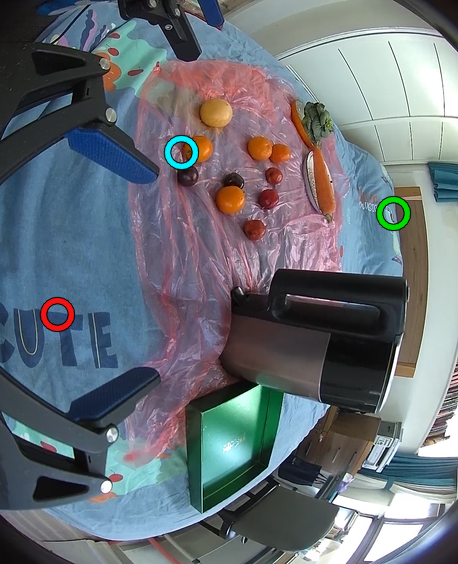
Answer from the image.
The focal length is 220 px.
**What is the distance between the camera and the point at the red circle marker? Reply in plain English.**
The depth is 0.157 metres.

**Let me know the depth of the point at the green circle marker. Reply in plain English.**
The point at the green circle marker sits about 1.064 metres away.

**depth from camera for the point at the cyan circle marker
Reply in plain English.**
It's roughly 0.244 metres from the lens.

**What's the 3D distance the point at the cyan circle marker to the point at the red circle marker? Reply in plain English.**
Looks like 0.237 metres.

